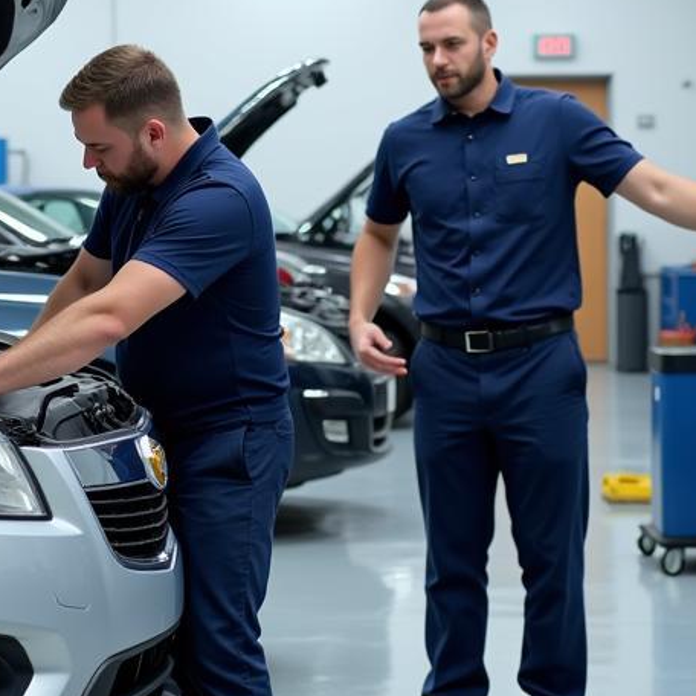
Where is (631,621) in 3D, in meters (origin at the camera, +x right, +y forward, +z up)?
(0.85, 5.53, -0.83)

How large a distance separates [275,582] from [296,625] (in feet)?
2.39

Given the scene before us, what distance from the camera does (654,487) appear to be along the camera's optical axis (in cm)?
664

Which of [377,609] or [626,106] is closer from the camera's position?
[377,609]

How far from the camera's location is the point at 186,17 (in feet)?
56.7

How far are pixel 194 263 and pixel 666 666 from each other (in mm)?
2514

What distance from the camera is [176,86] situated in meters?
2.96

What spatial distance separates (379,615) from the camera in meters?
5.63

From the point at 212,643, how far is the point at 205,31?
14.8 m

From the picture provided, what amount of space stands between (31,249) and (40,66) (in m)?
11.6

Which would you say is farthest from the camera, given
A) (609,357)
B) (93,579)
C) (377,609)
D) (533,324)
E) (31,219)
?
(609,357)

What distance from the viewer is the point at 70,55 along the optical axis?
17.5 metres

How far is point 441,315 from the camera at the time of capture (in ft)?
13.0

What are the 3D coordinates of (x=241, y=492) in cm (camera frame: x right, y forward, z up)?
(-18, 301, -24)

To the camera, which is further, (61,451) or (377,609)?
(377,609)

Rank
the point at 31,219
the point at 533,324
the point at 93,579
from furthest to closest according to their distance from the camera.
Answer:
the point at 31,219, the point at 533,324, the point at 93,579

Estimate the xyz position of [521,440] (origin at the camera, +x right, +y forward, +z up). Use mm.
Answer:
(369, 3886, -197)

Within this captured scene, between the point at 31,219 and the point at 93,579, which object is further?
the point at 31,219

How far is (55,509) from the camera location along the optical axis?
8.45 feet

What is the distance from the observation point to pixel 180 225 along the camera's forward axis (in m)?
2.91

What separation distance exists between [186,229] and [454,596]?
4.67 ft

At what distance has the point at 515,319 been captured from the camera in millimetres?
3899

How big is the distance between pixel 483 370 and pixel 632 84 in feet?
44.7
